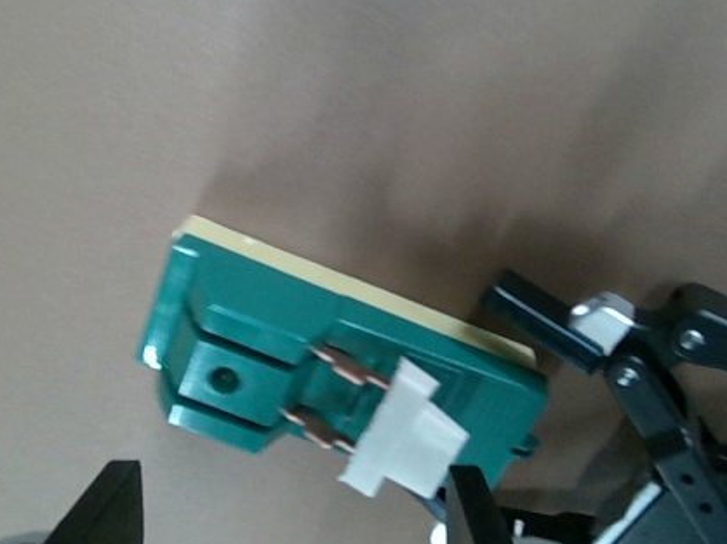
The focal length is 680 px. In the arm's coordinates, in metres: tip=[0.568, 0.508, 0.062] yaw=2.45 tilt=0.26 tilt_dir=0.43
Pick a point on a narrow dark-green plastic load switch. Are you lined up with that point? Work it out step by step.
Narrow dark-green plastic load switch: at (272, 344)
Spot straight below the gripper: (316, 422)
Gap right in the image ~ -0.011 m
Gap up in the image ~ 0.026 m
Image right, in the arm's axes = (cos(yaw), sin(yaw)) = (cos(2.45), sin(2.45)) = (-0.770, 0.638)
Image up, in the arm's axes = (-sin(yaw), cos(yaw)) = (-0.638, -0.770)
Move = gap right * image right + gap up * image up = -0.011 * (-0.770, 0.638) + 0.026 * (-0.638, -0.770) = (-0.008, -0.027) m
New position = tip + move = (0.568, 0.508) + (-0.008, -0.027) = (0.560, 0.481) m
Distance to move = sqrt((-0.008)**2 + (-0.027)**2) = 0.028 m
Lined up (within 0.02 m)? 0.028 >= 0.02, so no
